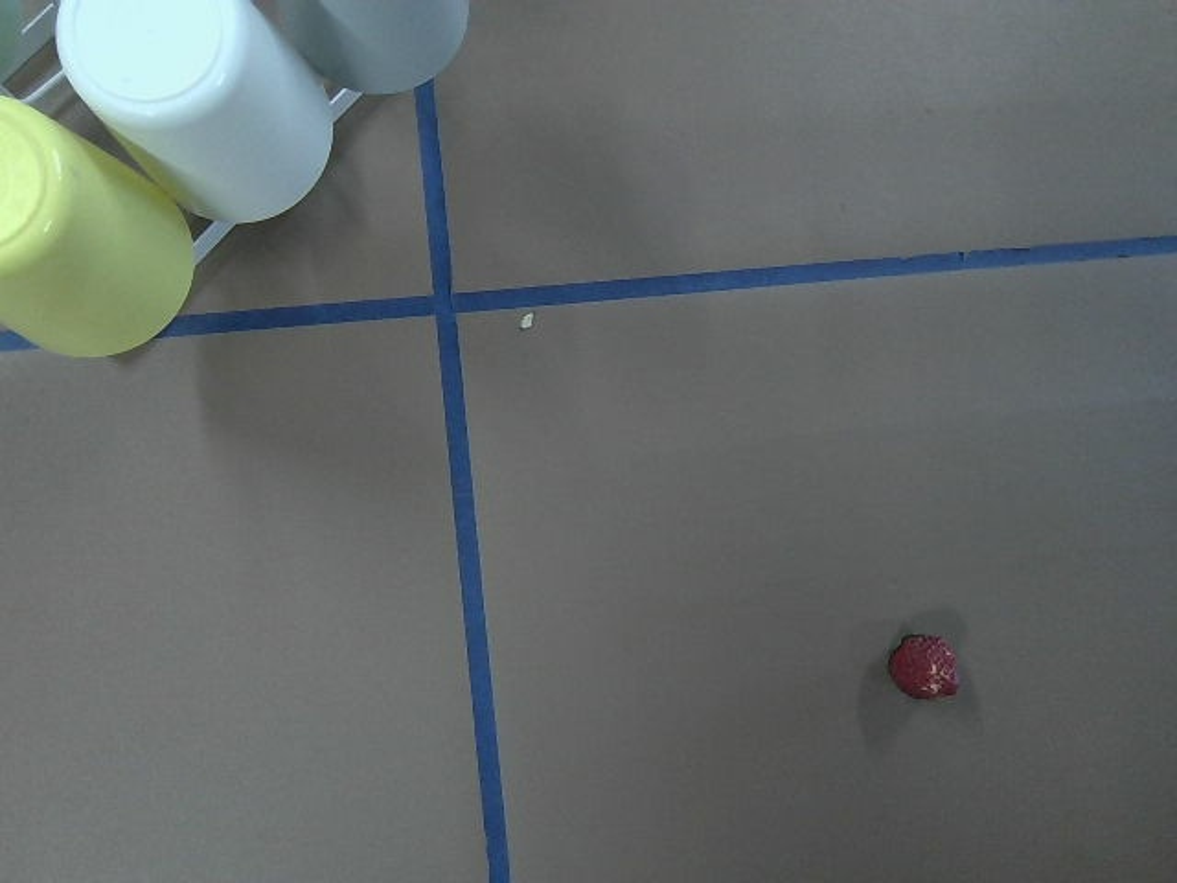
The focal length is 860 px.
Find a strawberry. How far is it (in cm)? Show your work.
Location: (922, 666)
Endpoints: (889, 666), (955, 666)
Size in the image = 955 - 889 = 66 px
Real size ≈ 2.9 cm
Distance from the camera = focal length · real size / size in the image = 860 · 2.9 / 66 = 37.8 cm
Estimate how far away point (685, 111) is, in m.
0.43
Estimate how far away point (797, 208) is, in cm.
43.6
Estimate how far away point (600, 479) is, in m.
0.42
